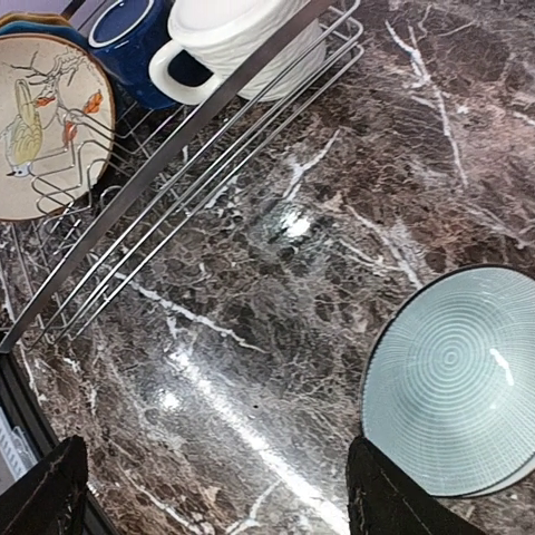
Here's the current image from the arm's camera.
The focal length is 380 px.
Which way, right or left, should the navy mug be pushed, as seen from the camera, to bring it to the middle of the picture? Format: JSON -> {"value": "right"}
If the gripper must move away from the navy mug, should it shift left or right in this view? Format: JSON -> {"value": "right"}
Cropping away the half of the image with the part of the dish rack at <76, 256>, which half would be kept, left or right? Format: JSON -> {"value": "right"}
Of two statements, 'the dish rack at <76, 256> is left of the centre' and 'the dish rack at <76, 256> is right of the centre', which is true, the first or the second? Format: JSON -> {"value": "the first"}
